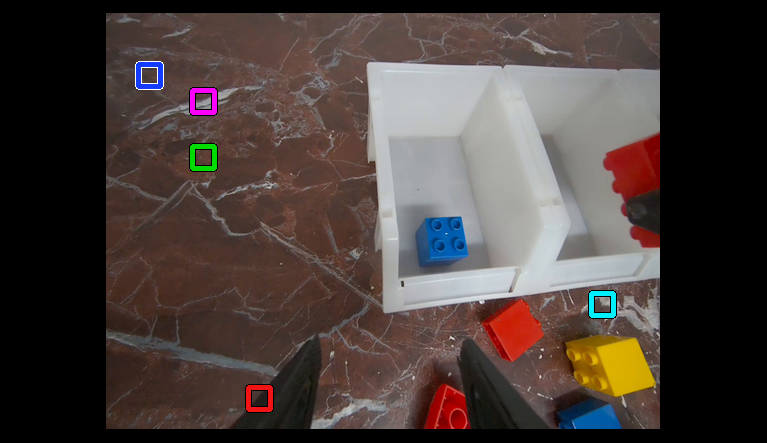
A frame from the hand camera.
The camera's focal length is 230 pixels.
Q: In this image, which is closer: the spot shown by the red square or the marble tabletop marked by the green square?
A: the spot shown by the red square
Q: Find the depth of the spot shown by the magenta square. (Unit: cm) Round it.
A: 26 centimeters
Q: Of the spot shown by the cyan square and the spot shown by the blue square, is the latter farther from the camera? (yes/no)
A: yes
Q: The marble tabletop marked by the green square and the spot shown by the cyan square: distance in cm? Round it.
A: 42 centimeters
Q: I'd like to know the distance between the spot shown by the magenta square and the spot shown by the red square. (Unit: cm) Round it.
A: 30 centimeters
